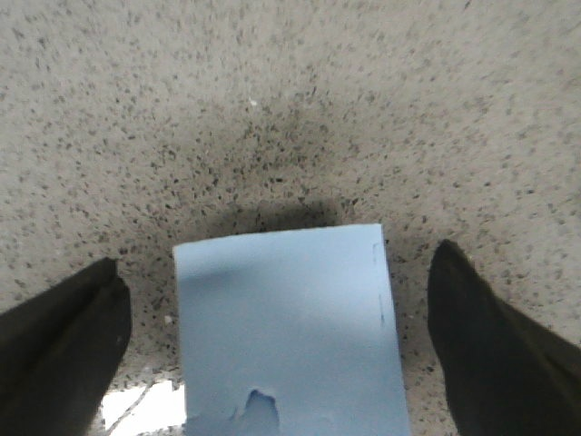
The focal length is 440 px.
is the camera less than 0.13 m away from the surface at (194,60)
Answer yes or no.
No
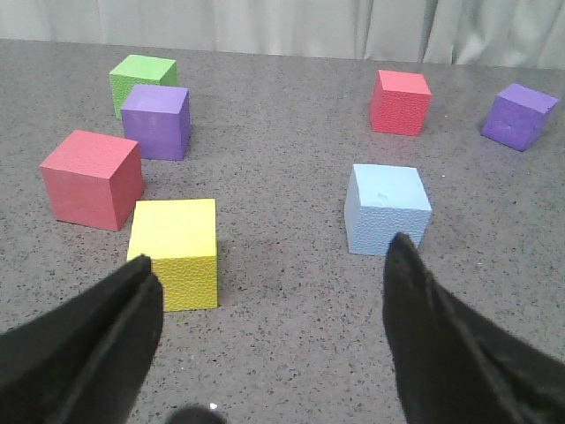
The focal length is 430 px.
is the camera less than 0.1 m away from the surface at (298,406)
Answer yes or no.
No
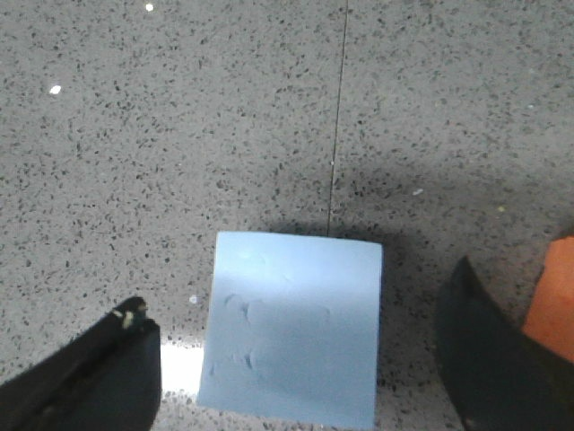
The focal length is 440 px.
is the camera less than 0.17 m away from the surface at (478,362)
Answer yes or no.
Yes
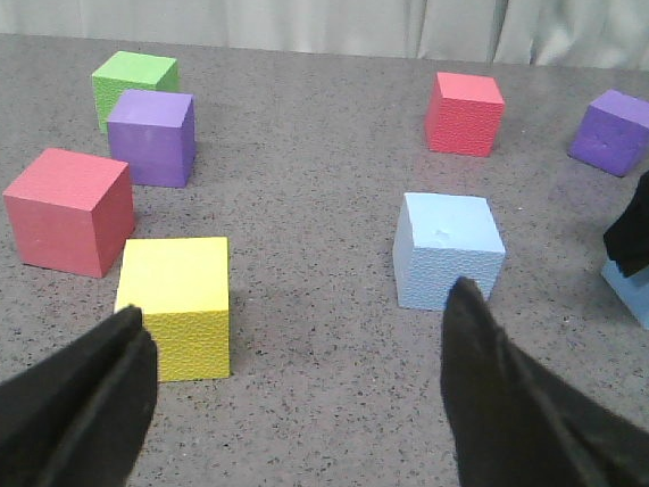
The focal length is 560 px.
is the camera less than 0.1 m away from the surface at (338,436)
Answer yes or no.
No
